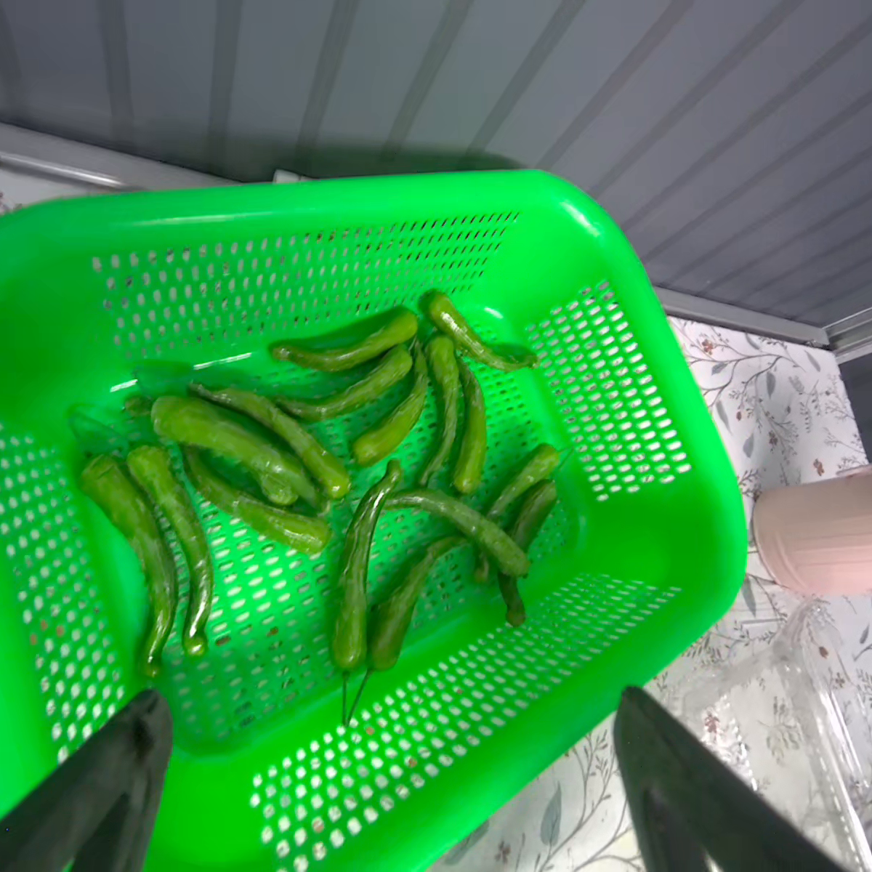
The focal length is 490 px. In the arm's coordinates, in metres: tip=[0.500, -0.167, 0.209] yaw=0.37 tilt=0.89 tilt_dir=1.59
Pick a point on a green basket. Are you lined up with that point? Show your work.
Green basket: at (80, 288)
Going straight down, the gripper lands at: (249, 660)
Error right in the image ≈ -0.093 m
Error up in the image ≈ 0.139 m
Image right, in the arm's axes = (cos(yaw), sin(yaw)) = (cos(0.37), sin(0.37)) = (0.932, 0.362)
Image up, in the arm's axes = (-sin(yaw), cos(yaw)) = (-0.362, 0.932)
Move = error right × image right + error up × image up = -0.093 × (0.932, 0.362) + 0.139 × (-0.362, 0.932) = (-0.137, 0.096) m
Goal = tip + move = (0.500, -0.167) + (-0.137, 0.096) = (0.363, -0.071) m
Distance to move = √((-0.137)² + 0.096²) = 0.167 m
Lined up (within 0.02 m)? 0.167 ≥ 0.02, so no
